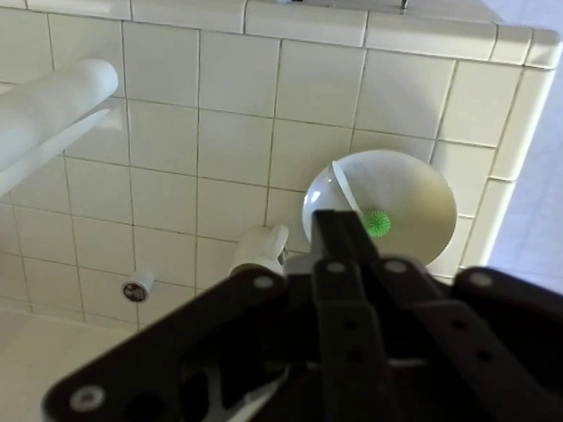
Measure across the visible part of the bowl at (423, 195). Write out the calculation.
Physical size ≈ 21.2 cm
Edge pixels: (304, 199), (456, 213)
Apparent size = √((456 − 304)² + (213 − 199)²) = 153 px
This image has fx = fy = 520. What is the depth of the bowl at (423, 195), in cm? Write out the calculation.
Depth = focal length × physical size / apparent size = 520 × 21.2 / 153 = 72.1 cm
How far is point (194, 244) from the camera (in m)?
0.872
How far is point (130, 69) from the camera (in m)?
0.744
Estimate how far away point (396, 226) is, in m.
0.768
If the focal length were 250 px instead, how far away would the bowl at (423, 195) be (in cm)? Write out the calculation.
Depth = focal length × physical size / apparent size = 250 × 21.2 / 153 = 34.6 cm
